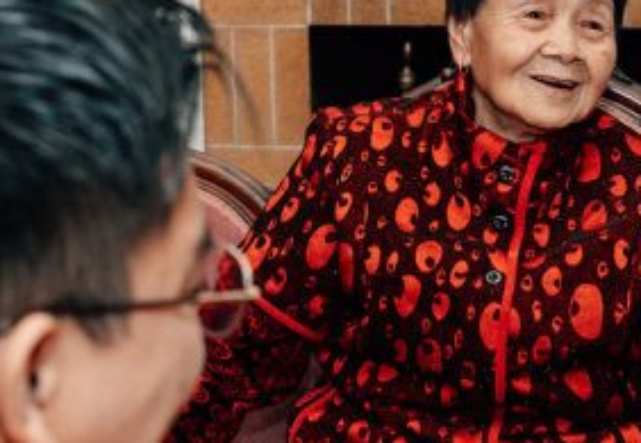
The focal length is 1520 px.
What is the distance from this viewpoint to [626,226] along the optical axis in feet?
5.97

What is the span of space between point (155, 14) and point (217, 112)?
114 inches

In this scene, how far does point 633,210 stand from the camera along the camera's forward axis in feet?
6.02

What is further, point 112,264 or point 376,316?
point 376,316

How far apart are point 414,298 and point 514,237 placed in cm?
14

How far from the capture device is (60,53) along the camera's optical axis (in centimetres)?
84

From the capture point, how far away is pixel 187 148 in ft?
3.09

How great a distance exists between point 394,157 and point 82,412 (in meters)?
1.06

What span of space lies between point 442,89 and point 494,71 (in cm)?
18

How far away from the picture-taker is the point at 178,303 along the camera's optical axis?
2.98 ft

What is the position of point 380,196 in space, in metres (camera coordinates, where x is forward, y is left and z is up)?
(1.86, -0.07, 0.03)

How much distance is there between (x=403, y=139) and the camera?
6.28 feet

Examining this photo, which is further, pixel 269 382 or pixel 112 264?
pixel 269 382

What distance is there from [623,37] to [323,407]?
7.31 feet

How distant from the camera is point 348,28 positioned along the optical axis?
3.88 metres

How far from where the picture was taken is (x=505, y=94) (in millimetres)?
1869

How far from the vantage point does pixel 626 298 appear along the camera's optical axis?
5.87 ft

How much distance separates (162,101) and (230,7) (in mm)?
2933

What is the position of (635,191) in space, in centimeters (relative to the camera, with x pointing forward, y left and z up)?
(185, -39, 4)

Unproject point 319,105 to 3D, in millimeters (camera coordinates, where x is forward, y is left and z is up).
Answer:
(3932, 0, 294)
